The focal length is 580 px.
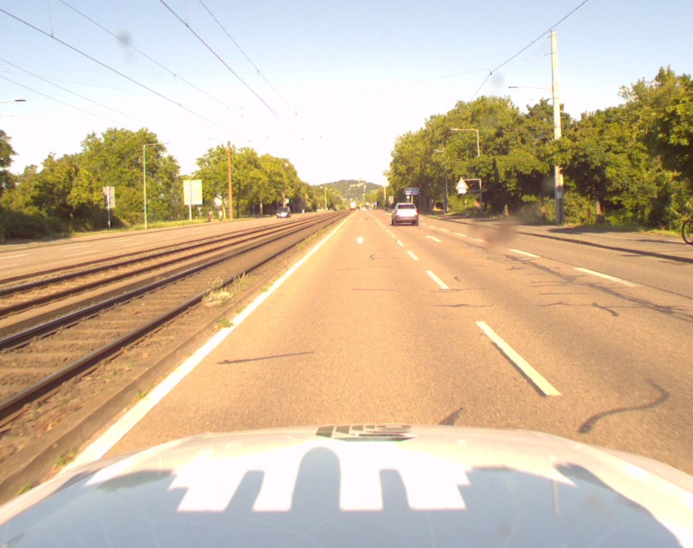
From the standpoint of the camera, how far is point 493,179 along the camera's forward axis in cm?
4600

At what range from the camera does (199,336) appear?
6.94 metres

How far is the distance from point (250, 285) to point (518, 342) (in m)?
5.89

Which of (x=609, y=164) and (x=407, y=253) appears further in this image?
(x=609, y=164)

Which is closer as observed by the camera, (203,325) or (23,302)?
(203,325)

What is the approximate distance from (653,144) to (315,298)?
15776 millimetres

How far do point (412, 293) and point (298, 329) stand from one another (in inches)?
129

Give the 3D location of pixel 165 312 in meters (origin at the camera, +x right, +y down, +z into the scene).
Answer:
(-2.89, 0.58, 9.59)

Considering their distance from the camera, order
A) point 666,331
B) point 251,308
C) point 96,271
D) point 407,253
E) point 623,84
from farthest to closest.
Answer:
point 623,84 > point 407,253 > point 96,271 > point 251,308 > point 666,331

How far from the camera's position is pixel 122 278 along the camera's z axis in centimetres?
1447

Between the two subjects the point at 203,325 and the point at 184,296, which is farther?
the point at 184,296

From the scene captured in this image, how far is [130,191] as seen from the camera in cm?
7603

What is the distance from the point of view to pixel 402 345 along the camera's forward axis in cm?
654

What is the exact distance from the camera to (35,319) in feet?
29.8

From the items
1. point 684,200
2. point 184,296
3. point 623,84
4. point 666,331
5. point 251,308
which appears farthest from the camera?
point 623,84

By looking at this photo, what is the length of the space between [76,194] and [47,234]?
21.3ft

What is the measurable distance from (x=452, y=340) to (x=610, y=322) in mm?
2248

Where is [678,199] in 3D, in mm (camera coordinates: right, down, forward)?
(15418, -3438, 26396)

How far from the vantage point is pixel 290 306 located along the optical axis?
9079 millimetres

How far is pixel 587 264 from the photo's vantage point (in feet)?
46.2

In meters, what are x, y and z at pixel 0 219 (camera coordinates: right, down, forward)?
(-20.42, -3.30, 34.71)

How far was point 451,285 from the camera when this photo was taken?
36.4 feet

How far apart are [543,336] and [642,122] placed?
26227mm
